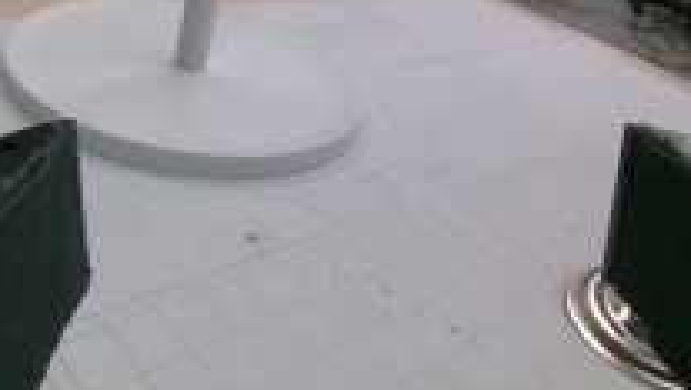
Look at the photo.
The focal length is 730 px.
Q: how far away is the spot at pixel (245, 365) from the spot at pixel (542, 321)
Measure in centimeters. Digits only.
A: 13.3
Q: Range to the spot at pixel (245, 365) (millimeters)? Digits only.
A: 252
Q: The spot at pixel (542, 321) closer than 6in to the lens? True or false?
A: False
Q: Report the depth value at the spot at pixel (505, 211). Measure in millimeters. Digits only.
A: 386
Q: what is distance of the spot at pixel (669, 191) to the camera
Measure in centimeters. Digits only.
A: 9.4
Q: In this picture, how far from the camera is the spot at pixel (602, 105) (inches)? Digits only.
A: 22.2
